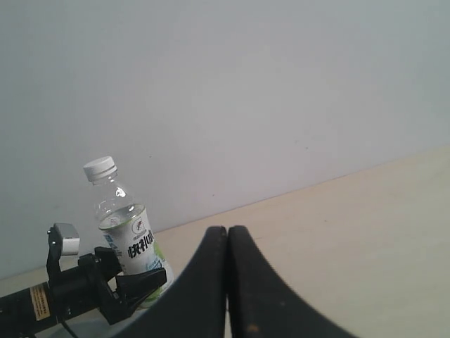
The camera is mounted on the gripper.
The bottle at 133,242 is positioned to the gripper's left.
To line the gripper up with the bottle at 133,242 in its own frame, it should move 0.12 metres to the left and 0.20 metres down.
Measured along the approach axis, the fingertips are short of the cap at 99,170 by 0.31 metres.
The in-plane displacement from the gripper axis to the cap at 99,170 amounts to 0.16 metres to the left and 0.10 metres down.
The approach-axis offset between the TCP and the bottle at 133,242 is 0.30 metres.
